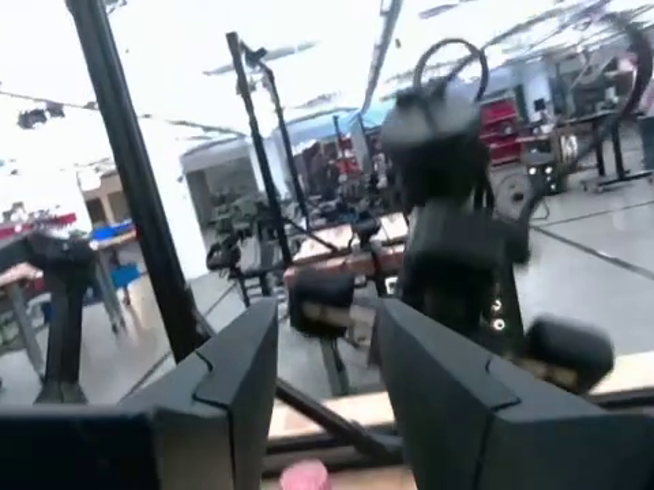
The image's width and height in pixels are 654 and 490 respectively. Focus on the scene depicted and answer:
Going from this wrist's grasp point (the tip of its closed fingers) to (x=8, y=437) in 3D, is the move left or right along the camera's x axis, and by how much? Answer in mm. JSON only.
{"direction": "left", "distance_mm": 27}

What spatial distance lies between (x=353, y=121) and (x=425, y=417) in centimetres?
509.2

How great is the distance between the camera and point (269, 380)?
89 millimetres

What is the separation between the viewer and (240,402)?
0.210 ft

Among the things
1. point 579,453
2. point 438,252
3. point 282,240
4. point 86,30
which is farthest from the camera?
point 282,240

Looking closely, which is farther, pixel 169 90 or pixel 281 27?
pixel 169 90

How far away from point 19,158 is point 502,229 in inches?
232.39

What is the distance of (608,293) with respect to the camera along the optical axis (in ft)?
9.725

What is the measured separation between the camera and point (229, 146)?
5272mm

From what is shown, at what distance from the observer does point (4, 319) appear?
11.435ft

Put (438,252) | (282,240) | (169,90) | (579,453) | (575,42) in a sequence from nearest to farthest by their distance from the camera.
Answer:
(579,453)
(438,252)
(282,240)
(169,90)
(575,42)

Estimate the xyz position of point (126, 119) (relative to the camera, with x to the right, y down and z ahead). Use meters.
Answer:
(-0.254, -0.160, 0.540)

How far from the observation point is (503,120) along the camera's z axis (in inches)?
211.71

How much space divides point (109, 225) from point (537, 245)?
4.750 meters

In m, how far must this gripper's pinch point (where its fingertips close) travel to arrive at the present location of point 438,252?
0.165

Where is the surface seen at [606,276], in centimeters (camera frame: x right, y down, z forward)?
(193.0, 22.1, 320.6)

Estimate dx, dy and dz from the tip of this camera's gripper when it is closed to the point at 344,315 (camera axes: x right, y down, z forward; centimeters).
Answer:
(0.9, 2.8, 18.3)

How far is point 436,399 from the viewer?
77 millimetres

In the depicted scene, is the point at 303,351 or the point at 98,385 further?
the point at 98,385

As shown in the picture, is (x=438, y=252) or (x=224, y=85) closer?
(x=438, y=252)

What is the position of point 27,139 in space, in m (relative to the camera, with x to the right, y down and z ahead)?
(-3.490, -1.234, 4.875)

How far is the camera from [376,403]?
0.746 m

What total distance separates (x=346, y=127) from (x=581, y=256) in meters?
2.627

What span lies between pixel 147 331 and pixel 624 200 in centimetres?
517.7

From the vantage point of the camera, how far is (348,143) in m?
4.972

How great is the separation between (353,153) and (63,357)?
4.327 metres

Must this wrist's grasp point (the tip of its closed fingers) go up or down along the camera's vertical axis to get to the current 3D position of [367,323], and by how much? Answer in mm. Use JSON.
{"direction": "down", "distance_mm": 33}
